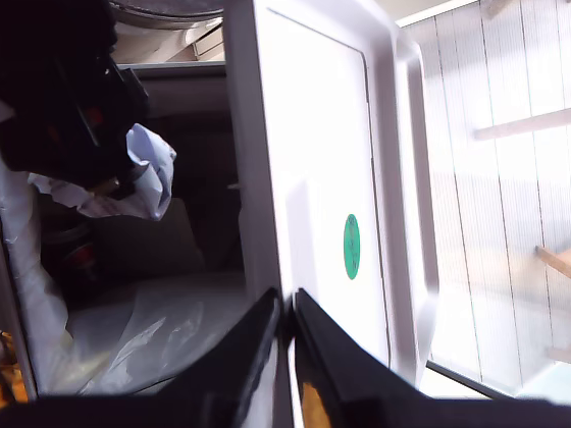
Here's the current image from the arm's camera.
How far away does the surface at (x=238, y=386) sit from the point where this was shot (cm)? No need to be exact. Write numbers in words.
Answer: Eight centimetres
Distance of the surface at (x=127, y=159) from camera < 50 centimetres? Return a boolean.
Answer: True
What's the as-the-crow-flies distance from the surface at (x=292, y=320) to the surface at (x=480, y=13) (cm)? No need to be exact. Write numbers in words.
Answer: Fifty-one centimetres
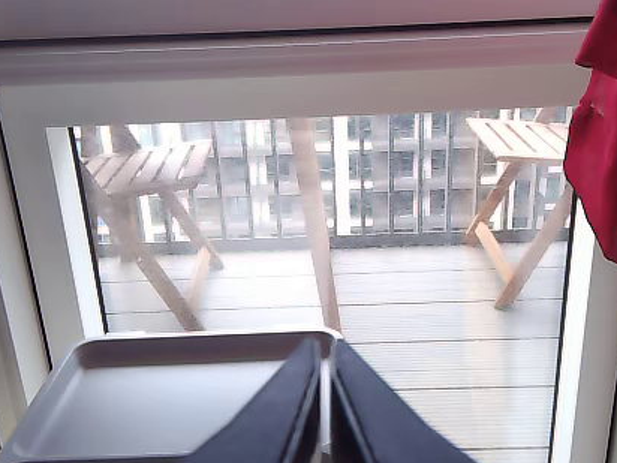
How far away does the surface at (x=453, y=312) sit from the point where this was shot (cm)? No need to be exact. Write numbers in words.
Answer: Eighty centimetres
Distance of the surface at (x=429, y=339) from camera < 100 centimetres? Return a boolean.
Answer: True
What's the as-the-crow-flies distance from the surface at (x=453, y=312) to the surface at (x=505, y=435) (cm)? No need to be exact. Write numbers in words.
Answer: Eighteen centimetres
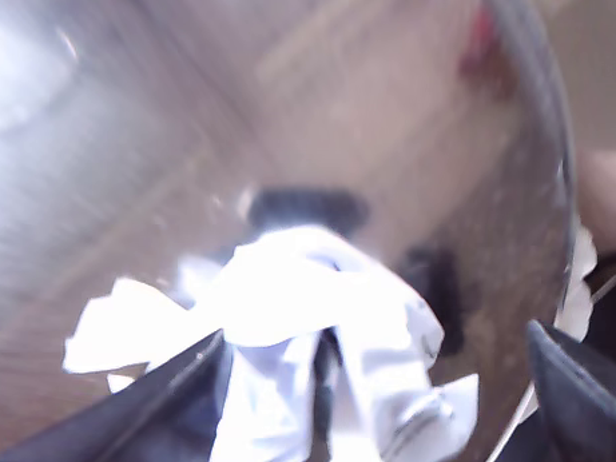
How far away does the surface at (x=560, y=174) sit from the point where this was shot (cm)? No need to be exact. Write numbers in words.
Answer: Nineteen centimetres
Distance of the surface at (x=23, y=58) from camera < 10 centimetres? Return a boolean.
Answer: False
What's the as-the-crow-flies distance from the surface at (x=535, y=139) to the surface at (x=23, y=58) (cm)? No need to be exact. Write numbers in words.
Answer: Seventeen centimetres
